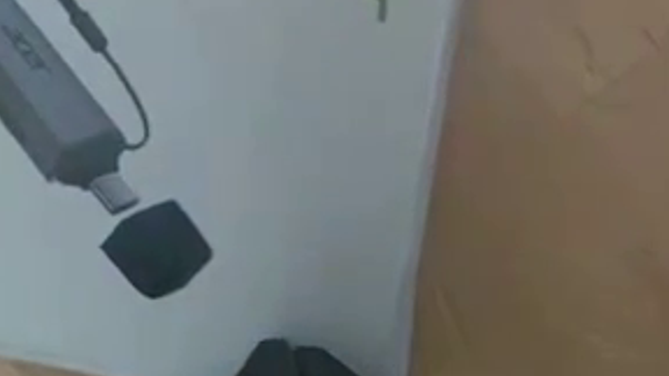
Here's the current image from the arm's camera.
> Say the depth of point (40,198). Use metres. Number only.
0.10
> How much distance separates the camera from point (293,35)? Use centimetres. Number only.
10
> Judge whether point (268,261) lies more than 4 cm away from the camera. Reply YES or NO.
YES
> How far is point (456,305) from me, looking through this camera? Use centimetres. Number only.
11
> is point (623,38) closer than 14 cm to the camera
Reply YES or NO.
YES
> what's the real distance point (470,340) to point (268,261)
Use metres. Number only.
0.03
